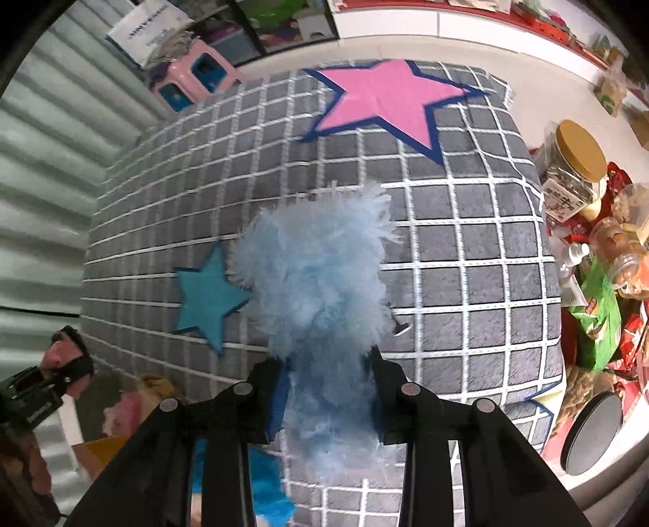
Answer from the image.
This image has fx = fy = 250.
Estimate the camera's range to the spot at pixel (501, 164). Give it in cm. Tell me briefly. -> 18.9cm.
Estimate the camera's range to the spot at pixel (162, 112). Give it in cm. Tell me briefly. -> 92.9cm.
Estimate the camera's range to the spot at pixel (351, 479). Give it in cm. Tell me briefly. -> 18.5cm.
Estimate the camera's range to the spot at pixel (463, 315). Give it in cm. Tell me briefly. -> 18.7cm.
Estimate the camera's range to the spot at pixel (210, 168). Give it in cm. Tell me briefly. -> 28.2cm.
